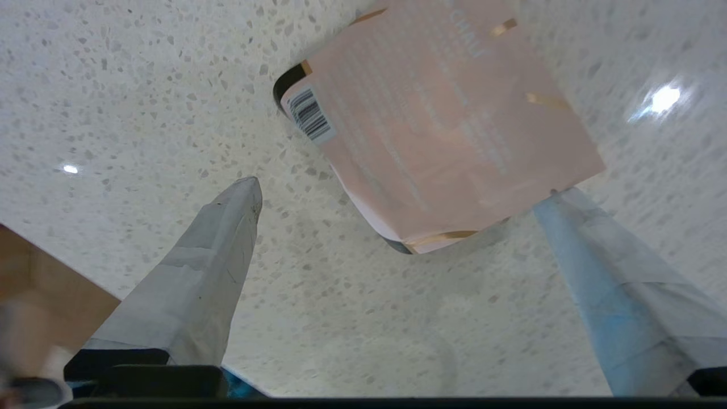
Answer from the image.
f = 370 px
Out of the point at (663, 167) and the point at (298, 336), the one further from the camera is the point at (298, 336).
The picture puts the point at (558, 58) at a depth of 14 centimeters.
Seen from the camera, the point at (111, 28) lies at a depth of 16 centimeters.
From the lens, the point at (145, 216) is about 18 centimeters away.
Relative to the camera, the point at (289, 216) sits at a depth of 17 centimeters.
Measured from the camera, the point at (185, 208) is 18 centimeters away.
